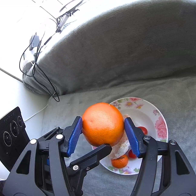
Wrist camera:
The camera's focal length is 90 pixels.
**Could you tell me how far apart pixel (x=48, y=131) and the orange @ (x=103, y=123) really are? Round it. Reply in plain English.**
The real-world distance between pixel (x=48, y=131) and the orange @ (x=103, y=123) is approximately 41 centimetres.

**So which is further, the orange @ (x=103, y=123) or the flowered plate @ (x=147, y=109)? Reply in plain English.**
In terms of distance to the camera, between the orange @ (x=103, y=123) and the flowered plate @ (x=147, y=109) the larger belongs to the flowered plate.

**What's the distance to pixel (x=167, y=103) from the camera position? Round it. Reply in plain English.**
Measured from the camera, pixel (x=167, y=103) is 17 centimetres away.

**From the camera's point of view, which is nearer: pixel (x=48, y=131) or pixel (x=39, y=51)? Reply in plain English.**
Out of pixel (x=48, y=131) and pixel (x=39, y=51), closest to the camera is pixel (x=39, y=51).

